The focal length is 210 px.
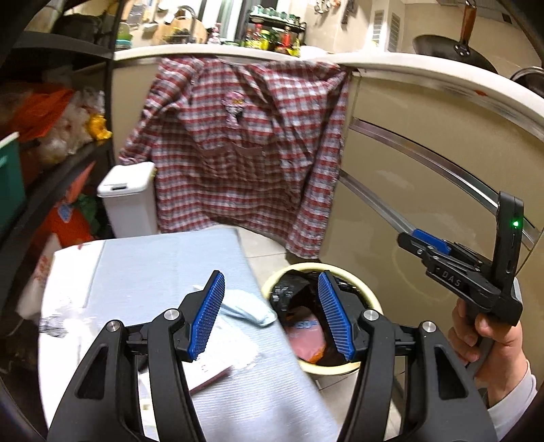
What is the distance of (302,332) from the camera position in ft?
1.70

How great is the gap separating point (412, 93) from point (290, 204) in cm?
56.9

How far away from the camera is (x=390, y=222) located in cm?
46.4

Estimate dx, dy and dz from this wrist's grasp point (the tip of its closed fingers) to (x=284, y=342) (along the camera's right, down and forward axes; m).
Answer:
(0.020, 0.161, 0.167)

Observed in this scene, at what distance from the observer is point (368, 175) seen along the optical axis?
52.4 centimetres

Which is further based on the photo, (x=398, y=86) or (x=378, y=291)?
(x=378, y=291)

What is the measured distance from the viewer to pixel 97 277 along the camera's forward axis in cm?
30.6

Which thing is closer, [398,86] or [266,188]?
[398,86]

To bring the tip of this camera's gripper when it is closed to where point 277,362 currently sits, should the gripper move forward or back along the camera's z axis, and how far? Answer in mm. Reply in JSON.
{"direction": "forward", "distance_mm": 137}

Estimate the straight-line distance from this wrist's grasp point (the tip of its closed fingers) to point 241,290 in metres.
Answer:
0.26

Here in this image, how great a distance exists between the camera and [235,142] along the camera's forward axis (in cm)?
77.4

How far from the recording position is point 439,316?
314 mm

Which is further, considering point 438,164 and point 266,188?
point 266,188

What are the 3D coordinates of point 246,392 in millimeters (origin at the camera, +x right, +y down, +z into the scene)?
(-36, 240, 219)

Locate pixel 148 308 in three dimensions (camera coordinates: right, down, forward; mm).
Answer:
(-217, 152, 297)

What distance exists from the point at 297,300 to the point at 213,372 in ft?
0.71

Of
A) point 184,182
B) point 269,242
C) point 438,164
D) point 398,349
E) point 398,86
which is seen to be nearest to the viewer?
point 398,349

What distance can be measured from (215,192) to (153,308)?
70.6 centimetres

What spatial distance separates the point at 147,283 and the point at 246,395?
10.54 inches

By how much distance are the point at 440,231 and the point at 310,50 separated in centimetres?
92.4

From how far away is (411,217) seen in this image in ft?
1.32

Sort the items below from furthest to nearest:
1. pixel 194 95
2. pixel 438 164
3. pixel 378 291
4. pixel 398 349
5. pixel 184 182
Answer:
pixel 184 182, pixel 194 95, pixel 378 291, pixel 438 164, pixel 398 349

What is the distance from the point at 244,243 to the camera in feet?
3.10

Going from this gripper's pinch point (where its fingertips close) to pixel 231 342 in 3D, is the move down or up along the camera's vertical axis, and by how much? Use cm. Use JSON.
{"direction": "down", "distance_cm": 15.5}

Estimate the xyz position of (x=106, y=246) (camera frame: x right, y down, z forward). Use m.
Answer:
(-0.390, 0.059, 0.376)

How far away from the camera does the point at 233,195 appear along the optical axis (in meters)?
0.94

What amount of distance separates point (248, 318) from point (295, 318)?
0.28 m
